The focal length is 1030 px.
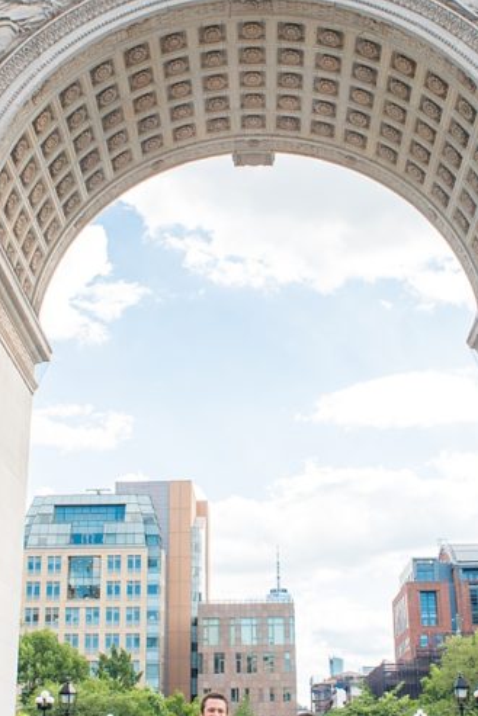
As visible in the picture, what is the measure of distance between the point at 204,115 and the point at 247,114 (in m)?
0.99

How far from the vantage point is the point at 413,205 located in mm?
23520

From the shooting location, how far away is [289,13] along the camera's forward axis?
19.9 meters

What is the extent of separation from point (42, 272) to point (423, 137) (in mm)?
8401

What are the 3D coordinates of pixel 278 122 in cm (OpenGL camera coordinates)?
(88, 525, -2341)

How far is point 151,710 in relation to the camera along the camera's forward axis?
7876 cm

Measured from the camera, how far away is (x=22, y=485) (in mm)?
21032

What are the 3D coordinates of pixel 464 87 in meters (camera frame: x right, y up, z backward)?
(4.08, 4.88, -18.96)

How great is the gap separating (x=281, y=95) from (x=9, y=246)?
22.4 ft

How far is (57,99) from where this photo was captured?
19.4 m

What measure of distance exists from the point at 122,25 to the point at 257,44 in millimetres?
3037

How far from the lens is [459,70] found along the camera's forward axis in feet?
61.5

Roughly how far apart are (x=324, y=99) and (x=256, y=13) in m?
2.96

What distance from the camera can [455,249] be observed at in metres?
22.8

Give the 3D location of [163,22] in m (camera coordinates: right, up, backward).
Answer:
(-1.41, 6.27, -19.68)

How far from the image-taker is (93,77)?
65.3ft

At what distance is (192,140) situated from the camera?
77.2ft
